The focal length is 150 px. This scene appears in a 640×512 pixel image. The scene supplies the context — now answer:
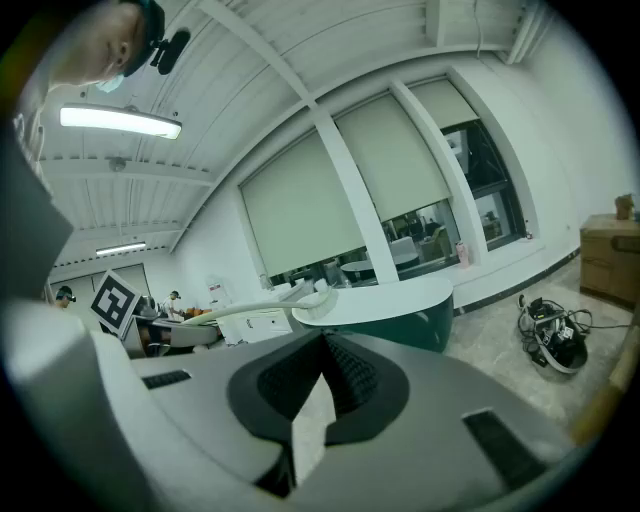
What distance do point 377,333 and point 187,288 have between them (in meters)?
5.11

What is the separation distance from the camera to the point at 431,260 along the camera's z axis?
58.72 inches

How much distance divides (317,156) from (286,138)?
503 millimetres

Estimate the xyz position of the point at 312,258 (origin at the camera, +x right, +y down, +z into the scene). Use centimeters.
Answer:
(-10.2, 5.0, 183.5)

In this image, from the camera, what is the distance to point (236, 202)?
2093mm

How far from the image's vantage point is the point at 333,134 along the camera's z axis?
4.530 ft

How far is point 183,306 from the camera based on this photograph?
12.690ft

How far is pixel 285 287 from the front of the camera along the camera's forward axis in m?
1.75

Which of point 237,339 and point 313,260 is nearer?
point 313,260

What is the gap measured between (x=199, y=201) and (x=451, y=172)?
11.873ft

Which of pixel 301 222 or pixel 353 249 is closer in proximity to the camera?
pixel 353 249

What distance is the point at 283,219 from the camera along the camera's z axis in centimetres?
192.3

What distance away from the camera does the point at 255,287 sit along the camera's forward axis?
213.1 centimetres

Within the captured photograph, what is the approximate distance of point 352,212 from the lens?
1.55m

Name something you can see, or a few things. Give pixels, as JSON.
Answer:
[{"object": "brush", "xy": [270, 308]}]

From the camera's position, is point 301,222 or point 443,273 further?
point 301,222

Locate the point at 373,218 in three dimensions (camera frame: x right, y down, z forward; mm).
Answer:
(500, -341, 1369)

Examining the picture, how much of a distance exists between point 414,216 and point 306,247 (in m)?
1.31
